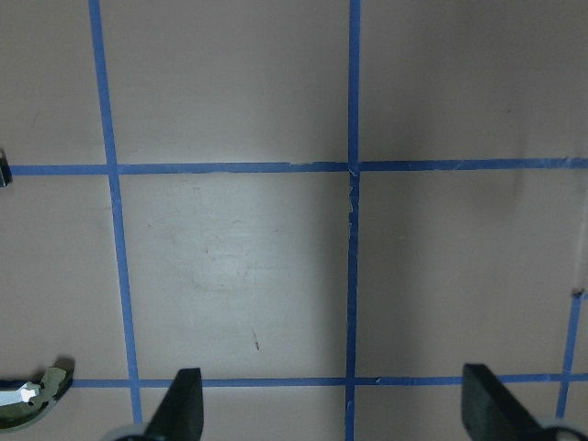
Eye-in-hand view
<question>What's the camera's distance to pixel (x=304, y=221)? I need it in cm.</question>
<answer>43.7 centimetres</answer>
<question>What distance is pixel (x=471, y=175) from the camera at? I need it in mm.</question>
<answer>427 millimetres</answer>
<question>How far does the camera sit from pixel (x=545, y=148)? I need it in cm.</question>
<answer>42.0 centimetres</answer>
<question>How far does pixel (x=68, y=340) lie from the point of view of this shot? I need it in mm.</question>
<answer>466 millimetres</answer>
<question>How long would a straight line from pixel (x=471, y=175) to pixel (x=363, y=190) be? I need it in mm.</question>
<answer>109 millimetres</answer>
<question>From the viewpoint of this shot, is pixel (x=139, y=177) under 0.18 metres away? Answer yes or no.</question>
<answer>no</answer>
